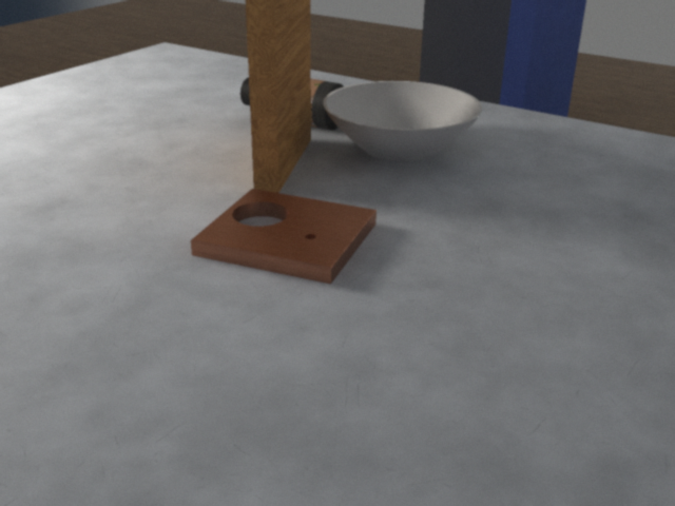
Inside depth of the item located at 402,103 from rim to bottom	0.038 meters
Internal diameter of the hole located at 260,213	0.042 meters
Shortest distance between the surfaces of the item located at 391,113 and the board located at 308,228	0.096 meters
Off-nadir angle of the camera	61 degrees
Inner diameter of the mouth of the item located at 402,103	0.143 meters
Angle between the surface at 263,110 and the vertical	0 degrees
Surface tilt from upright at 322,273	0 degrees
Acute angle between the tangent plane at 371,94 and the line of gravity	36 degrees
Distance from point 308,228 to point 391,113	0.260 meters
